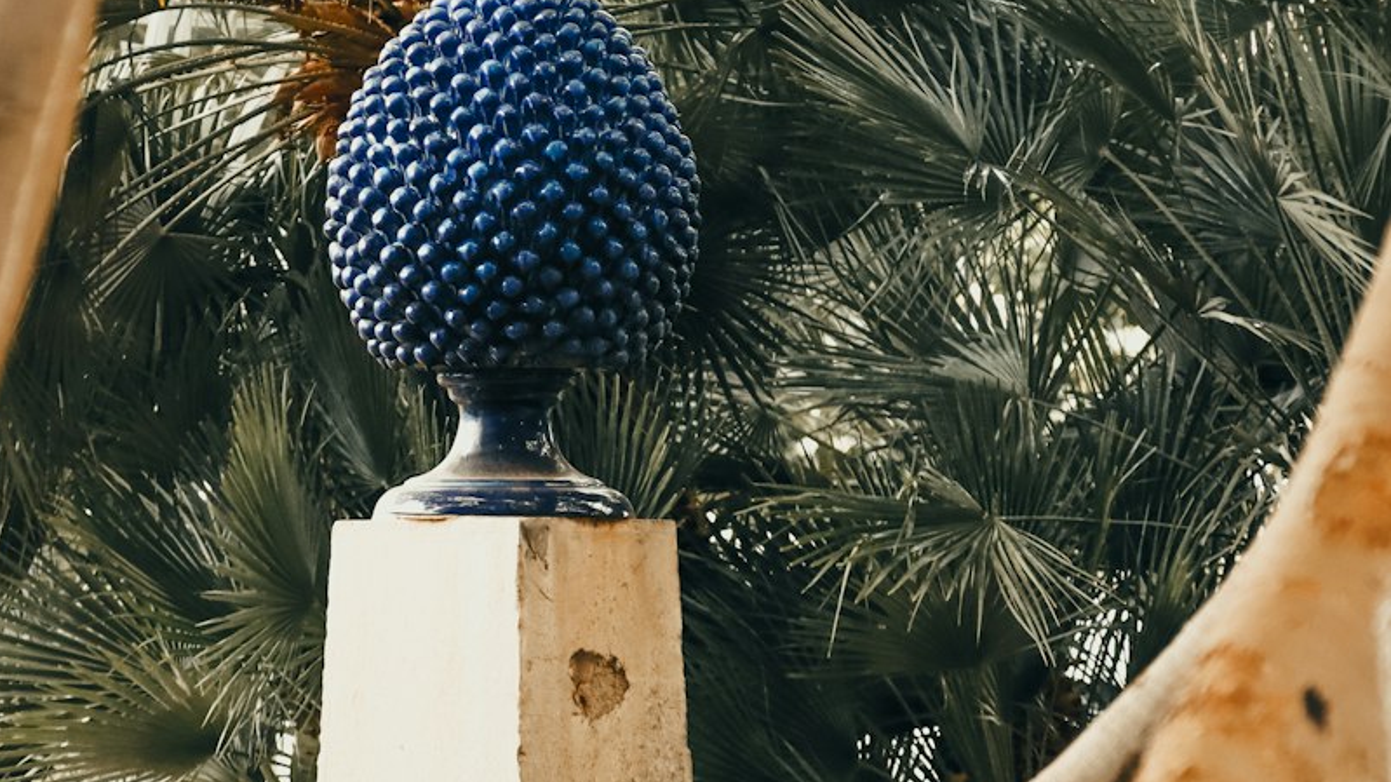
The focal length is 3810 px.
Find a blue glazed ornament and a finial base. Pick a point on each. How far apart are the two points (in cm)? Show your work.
Blue glazed ornament: pixel (512, 220), depth ≈ 376.2 cm
Finial base: pixel (503, 457), depth ≈ 384.3 cm
Offset across the image ≈ 23.7 cm
Depth offset = 384.3 - 376.2 = 8.1 cm
Distance = √(offset across the image² + depth offset²) = √(23.7² + 8.1²) = 25.0 cm
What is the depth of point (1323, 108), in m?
4.580
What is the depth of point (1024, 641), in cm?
471.0
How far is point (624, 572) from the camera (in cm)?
376.0
